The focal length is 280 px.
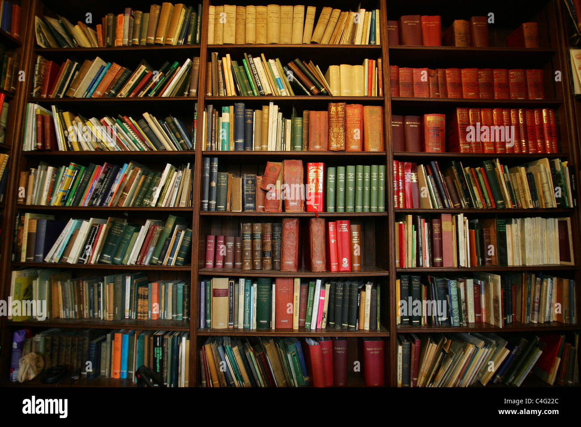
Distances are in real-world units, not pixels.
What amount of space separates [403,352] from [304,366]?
582 mm

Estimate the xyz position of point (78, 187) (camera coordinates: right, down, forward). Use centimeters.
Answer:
(-131, -16, 175)

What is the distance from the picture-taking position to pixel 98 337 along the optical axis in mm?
1742

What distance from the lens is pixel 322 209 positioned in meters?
1.71

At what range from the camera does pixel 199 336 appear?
1.66 metres

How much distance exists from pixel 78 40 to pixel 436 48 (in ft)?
7.39

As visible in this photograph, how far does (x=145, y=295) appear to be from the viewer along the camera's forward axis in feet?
5.64

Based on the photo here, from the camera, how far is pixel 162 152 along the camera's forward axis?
1705 millimetres

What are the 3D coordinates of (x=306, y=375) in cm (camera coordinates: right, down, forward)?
(9, 95, 165)

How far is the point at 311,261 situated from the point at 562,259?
152 cm

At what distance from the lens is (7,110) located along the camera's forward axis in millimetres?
1741

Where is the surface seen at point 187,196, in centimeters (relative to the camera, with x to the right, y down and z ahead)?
(-63, -11, 173)

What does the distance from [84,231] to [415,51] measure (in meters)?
2.32

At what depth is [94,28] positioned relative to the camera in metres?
2.06

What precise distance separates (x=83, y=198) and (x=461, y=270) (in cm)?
231

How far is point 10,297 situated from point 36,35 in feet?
5.32

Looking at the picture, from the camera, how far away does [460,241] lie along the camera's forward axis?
167cm

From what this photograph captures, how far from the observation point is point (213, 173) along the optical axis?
1.70 meters
